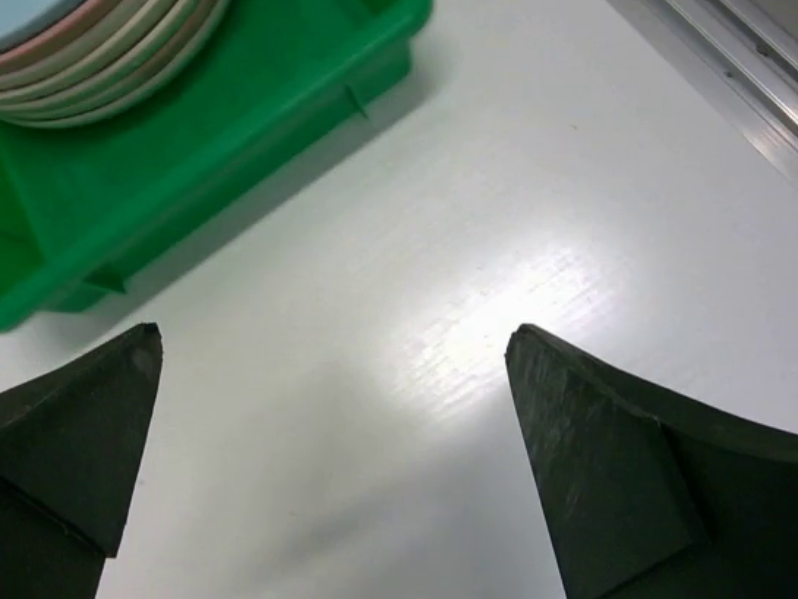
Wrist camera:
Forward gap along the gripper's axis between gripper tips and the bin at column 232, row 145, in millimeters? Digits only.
105

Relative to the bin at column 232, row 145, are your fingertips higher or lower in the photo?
lower

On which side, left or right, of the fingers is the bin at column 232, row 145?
left

